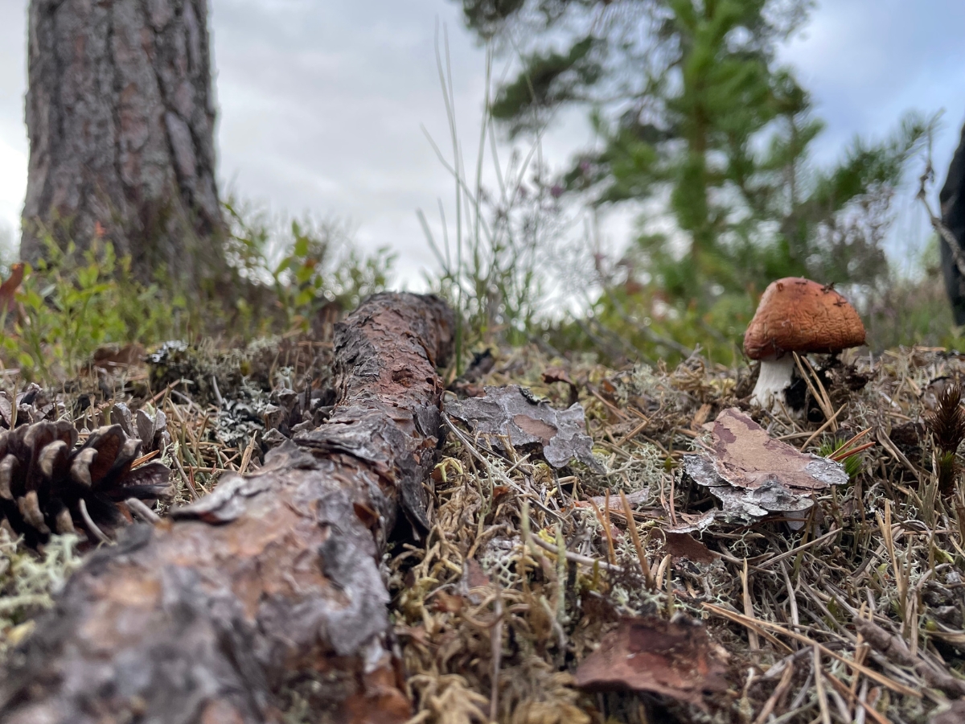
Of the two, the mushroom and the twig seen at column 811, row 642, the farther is the mushroom.
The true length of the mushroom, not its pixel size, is 54 millimetres.
